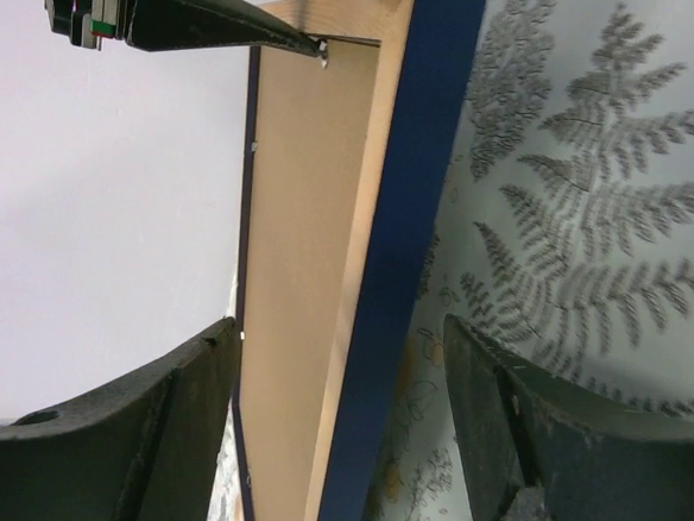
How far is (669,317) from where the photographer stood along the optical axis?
11.1 cm

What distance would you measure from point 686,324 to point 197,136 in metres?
0.68

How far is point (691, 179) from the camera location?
0.11m

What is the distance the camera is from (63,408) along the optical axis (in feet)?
0.26

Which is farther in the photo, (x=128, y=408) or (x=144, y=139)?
(x=144, y=139)

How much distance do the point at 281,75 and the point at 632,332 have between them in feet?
0.92

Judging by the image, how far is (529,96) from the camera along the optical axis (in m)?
0.17

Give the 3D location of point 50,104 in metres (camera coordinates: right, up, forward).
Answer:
(-0.396, 0.209, 0.618)

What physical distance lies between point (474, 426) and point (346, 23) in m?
0.13

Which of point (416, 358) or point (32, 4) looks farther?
point (32, 4)

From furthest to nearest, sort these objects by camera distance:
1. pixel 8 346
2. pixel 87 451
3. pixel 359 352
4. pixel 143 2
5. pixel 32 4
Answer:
1. pixel 8 346
2. pixel 32 4
3. pixel 143 2
4. pixel 359 352
5. pixel 87 451

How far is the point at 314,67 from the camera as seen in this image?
0.777 feet

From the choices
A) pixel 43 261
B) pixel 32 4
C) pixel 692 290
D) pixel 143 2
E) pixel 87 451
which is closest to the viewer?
pixel 87 451

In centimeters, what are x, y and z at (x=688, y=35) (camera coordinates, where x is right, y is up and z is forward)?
(8.5, 5.6, 11.6)

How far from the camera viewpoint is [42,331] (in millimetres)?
771

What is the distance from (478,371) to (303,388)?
160 millimetres

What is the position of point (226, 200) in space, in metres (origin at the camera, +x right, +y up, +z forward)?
(-0.191, 0.095, 0.738)

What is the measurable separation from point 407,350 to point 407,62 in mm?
146

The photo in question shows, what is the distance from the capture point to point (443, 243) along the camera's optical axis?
0.21 m

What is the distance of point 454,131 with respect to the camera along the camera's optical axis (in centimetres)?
12.1

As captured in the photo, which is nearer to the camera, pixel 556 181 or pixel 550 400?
pixel 550 400

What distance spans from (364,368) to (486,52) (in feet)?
0.46

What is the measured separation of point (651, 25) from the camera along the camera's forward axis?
0.412 feet
